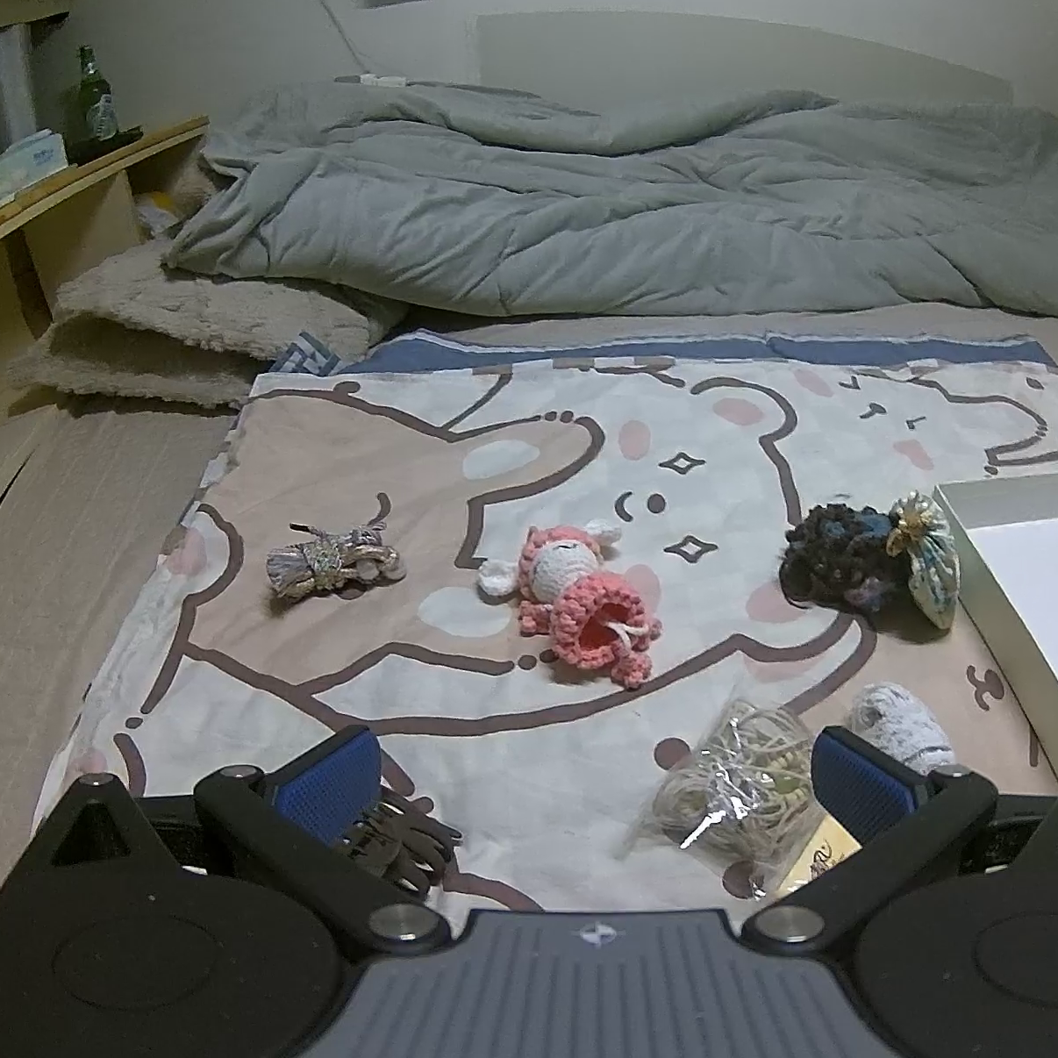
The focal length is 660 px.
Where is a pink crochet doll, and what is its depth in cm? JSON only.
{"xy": [595, 618], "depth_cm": 38.2}
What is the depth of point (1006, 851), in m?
0.08
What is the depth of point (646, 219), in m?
0.77
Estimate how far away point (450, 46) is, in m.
0.91
